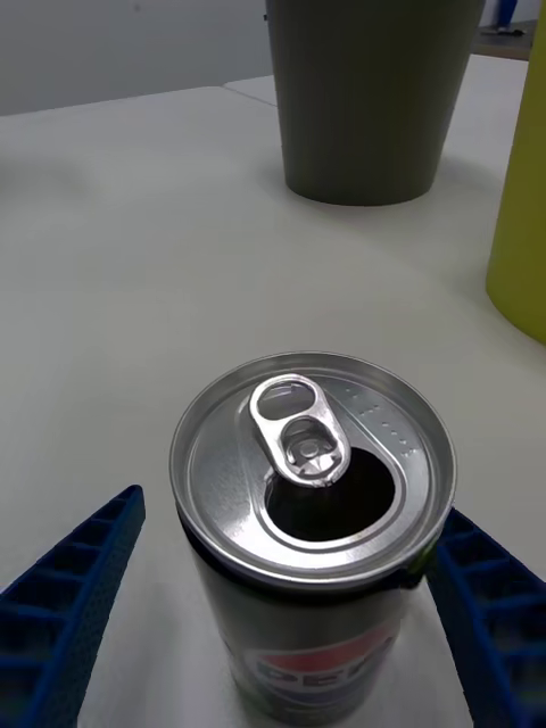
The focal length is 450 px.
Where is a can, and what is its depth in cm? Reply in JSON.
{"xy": [309, 516], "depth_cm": 7.8}
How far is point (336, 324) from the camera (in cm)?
27.9
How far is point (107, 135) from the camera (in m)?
0.64
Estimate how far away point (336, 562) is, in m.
0.07
